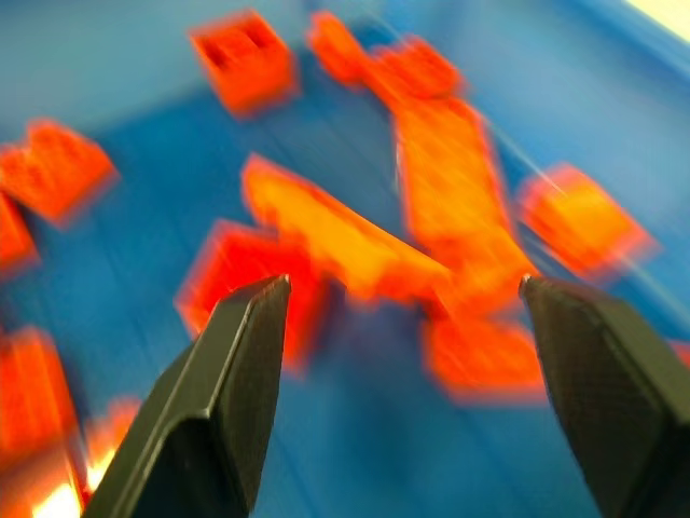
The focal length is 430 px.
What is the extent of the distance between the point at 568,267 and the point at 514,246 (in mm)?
22

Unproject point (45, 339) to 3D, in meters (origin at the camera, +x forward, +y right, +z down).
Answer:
(0.147, -0.103, 0.028)

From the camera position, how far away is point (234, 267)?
5.89 inches

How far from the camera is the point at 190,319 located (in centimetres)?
14.8

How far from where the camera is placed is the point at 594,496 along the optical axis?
2.81 inches

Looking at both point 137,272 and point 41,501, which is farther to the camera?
point 137,272

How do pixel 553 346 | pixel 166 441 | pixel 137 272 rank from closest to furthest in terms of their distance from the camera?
pixel 166 441 → pixel 553 346 → pixel 137 272

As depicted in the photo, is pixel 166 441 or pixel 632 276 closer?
pixel 166 441

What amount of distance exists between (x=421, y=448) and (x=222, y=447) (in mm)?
83

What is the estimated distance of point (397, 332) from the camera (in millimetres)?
141

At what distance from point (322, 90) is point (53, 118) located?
12.5cm

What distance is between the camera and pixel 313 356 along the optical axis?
0.454ft

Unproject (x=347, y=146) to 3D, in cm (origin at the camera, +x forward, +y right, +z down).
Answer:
(18.9, 0.3, -5.0)

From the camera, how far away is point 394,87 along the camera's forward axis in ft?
0.639

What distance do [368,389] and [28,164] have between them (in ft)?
0.545

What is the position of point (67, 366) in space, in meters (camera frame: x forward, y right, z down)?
(0.142, -0.092, 0.036)

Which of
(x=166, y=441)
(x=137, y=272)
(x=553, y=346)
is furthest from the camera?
(x=137, y=272)

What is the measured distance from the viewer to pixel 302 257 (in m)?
0.150

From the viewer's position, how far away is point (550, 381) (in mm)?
88

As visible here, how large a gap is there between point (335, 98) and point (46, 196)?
0.132m

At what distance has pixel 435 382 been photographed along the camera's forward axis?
134mm

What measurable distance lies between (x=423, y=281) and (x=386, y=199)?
1.85 inches

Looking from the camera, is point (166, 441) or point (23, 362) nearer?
point (166, 441)
